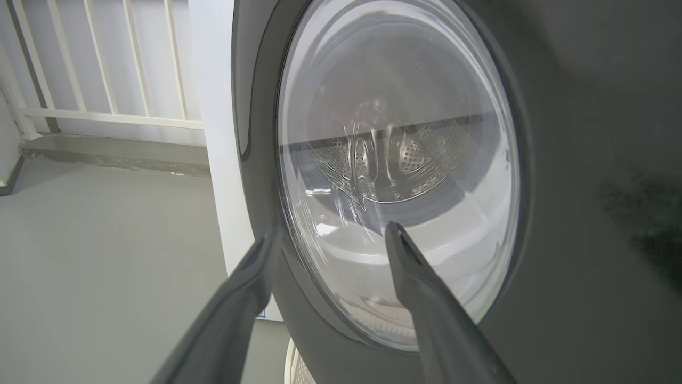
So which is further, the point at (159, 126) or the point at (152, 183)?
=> The point at (159, 126).
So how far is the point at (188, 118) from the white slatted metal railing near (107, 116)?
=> 385 mm.
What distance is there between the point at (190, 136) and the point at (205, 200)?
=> 483 mm.
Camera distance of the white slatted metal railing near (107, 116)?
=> 1194 mm.
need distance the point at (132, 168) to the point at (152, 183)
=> 188 mm.
